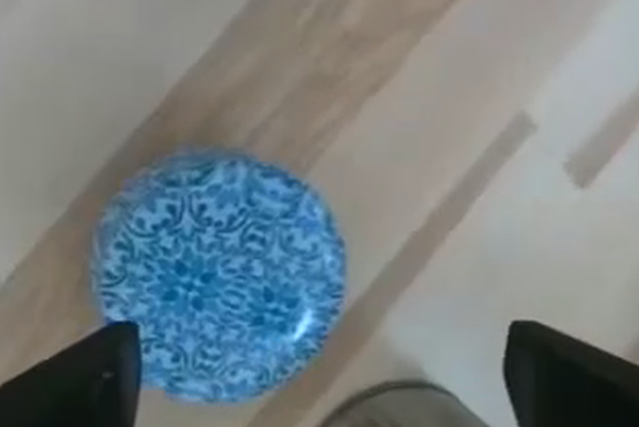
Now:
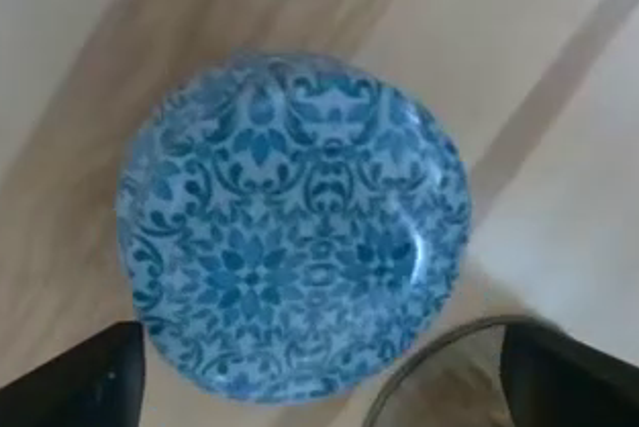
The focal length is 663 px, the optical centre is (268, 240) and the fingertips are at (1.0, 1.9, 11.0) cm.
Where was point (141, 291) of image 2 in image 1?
[111, 272]
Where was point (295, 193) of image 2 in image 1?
[234, 236]
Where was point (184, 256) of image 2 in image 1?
[150, 254]
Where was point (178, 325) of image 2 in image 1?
[127, 305]
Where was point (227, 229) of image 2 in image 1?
[184, 245]
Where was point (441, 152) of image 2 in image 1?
[334, 243]
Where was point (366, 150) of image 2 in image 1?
[287, 223]
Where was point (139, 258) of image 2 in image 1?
[117, 247]
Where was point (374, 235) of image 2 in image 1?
[277, 284]
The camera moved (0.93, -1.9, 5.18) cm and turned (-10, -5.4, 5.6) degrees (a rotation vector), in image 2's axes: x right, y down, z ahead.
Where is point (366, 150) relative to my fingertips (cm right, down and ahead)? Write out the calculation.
Same point in image 1: (287, 223)
Lens distortion: small
Without the rotation = (287, 223) rotated by (10, 5.4, -5.6) degrees = (343, 100)
Disparity in y = 100 − 150 = -50 px
Pixels from centre = 100 − 240 = -140 px
Depth = (focal length × move down − pixels from centre × move ahead) ÷ disparity = (663 × (-1.9) − (-140) × 5.18) ÷ (-50) = (-1259.7 − (-725.2)) ÷ (-50) = -534.5 ÷ (-50) = 10.7 cm
Right of the camera = (x − centre x) × depth ÷ focal length = (366 − 268) × 10.7 ÷ 663 = 1.6 cm
Down from the camera = (y − centre y) × depth ÷ focal length = (150 − 240) × 10.7 ÷ 663 = -1.5 cm
Offset = (right, down, depth) − fingertips = (1.6, -1.5, 10.7) − (1.0, 1.9, 11.0) = (0.6, -3.4, -0.3) cm
Between the fingers? no
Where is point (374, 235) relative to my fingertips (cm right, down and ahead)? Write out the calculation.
Same point in image 1: (277, 284)
Lens distortion: small
Without the rotation = (277, 284) rotated by (10, 5.4, -5.6) degrees = (339, 164)
Disparity in y = 164 − 235 = -71 px
Pixels from centre = 164 − 240 = -76 px
Depth = (focal length × move down − pixels from centre × move ahead) ÷ disparity = (663 × (-1.9) − (-76) × 5.18) ÷ (-71) = (-1259.7 − (-393.68)) ÷ (-71) = -866.02 ÷ (-71) = 12.2 cm
Right of the camera = (x − centre x) × depth ÷ focal length = (374 − 268) × 12.2 ÷ 663 = 2.0 cm
Down from the camera = (y − centre y) × depth ÷ focal length = (235 − 240) × 12.2 ÷ 663 = -0.1 cm
Offset = (right, down, depth) − fingertips = (2.0, -0.1, 12.2) − (1.0, 1.9, 11.0) = (1.0, -2.0, 1.2) cm
Between the fingers? no
